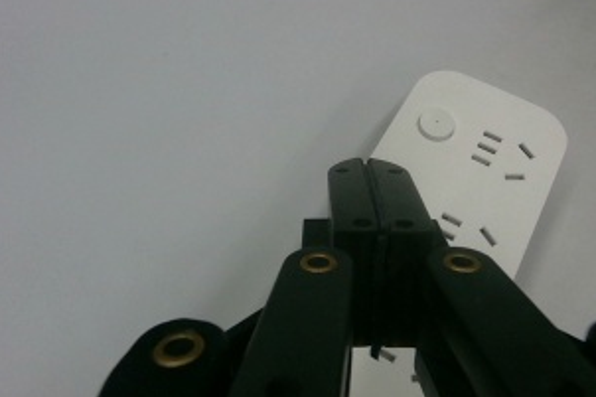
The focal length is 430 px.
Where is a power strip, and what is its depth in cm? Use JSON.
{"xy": [476, 141], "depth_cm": 17.6}
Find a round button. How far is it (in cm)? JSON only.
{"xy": [435, 121], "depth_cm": 17.7}
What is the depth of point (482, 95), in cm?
18.5
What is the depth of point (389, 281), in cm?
8.6
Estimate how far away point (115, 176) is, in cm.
20.4
